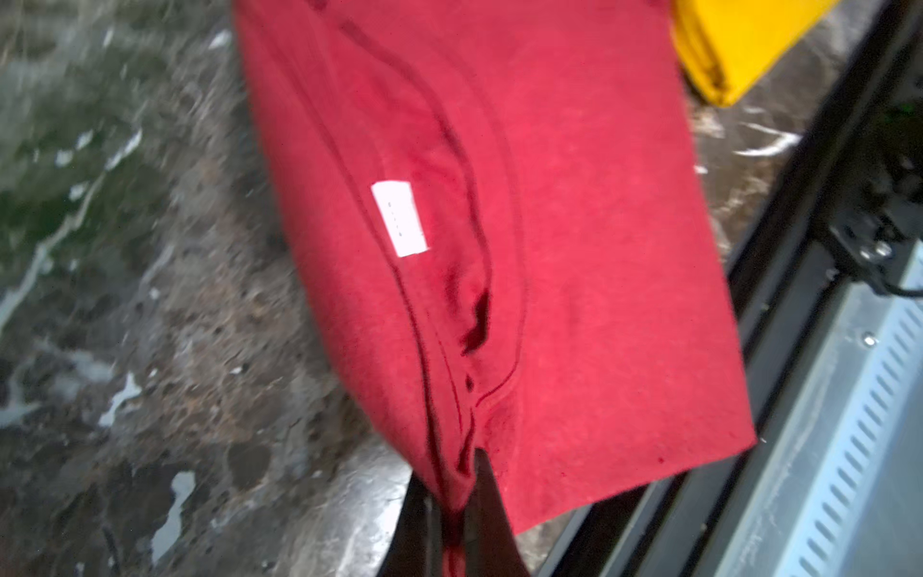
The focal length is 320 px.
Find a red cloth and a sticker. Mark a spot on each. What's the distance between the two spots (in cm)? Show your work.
Red cloth: pixel (543, 341), depth: about 13.3 cm
Sticker: pixel (392, 193), depth: about 11.9 cm
Gap in the image plane: about 8.0 cm
Depth gap = 13.3 - 11.9 = 1.4 cm
Straight-line distance = sqrt(gap in the image plane^2 + depth gap^2) = sqrt(8.0^2 + 1.4^2) = 8.1 cm
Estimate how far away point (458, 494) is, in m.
0.074
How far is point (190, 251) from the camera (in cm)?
12.9
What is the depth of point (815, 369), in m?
0.202
